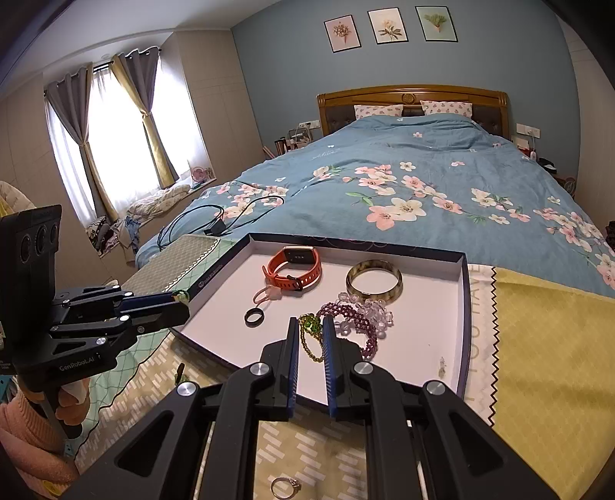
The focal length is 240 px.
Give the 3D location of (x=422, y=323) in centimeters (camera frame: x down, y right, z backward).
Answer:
(5.3, 10.6, -19.8)

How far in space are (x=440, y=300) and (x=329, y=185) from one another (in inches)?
19.50

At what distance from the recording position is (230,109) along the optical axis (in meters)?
2.159

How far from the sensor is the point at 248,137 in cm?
249.9

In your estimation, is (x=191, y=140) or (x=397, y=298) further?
(x=191, y=140)

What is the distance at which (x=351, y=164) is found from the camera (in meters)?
0.787

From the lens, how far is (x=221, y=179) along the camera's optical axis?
7.708ft

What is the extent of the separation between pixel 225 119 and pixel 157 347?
2698 mm

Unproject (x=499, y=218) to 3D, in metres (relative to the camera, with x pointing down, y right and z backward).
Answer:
(-0.121, 0.479, -0.443)

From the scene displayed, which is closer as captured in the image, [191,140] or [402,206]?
[402,206]

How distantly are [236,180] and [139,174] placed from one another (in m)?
1.602

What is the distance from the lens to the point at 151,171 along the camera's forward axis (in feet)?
6.422

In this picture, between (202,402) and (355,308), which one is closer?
(202,402)

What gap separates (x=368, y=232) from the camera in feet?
1.502

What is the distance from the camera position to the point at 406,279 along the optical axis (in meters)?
0.246

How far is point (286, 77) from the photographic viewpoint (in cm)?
196.3

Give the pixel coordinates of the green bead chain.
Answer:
(309, 339)

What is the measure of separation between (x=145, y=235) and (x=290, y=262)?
204.4 centimetres
